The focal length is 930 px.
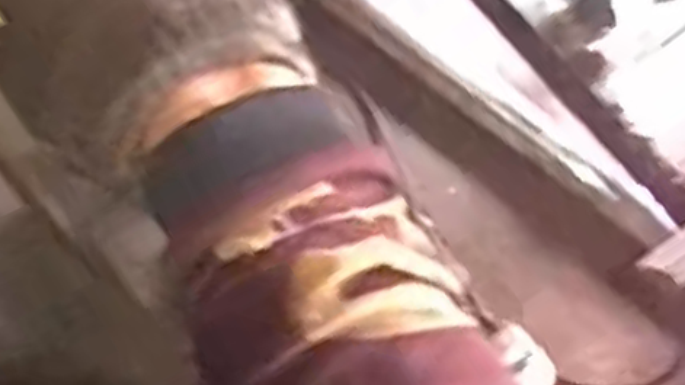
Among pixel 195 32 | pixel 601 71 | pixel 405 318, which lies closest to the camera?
pixel 405 318

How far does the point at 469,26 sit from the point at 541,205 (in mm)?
307

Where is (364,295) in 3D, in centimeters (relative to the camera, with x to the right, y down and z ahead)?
(0.6, 3.0, 27.6)

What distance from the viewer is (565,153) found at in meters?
1.539

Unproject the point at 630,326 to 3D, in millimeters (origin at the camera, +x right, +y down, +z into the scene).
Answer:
(421, 201, 1453)

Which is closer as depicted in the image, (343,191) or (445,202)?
(343,191)

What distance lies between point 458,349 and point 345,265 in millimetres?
40

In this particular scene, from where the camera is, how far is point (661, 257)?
1.104 meters

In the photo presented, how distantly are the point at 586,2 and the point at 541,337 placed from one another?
1.556ft

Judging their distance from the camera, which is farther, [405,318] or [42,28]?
[42,28]

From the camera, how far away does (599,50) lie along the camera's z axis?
118.8cm

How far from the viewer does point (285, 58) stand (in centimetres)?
32.5

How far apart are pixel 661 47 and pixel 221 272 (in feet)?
3.383

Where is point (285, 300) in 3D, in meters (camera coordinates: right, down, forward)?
(-0.017, 0.031, 0.271)

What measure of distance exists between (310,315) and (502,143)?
132.7cm

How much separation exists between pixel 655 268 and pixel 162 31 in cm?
91.0

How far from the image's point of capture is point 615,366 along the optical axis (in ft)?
4.504

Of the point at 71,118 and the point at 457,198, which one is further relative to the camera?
the point at 457,198

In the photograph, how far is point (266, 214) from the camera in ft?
0.931

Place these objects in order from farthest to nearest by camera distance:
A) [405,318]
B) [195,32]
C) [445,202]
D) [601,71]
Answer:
[445,202]
[601,71]
[195,32]
[405,318]

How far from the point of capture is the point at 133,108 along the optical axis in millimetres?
298

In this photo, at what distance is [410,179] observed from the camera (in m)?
1.492

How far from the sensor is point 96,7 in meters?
0.303
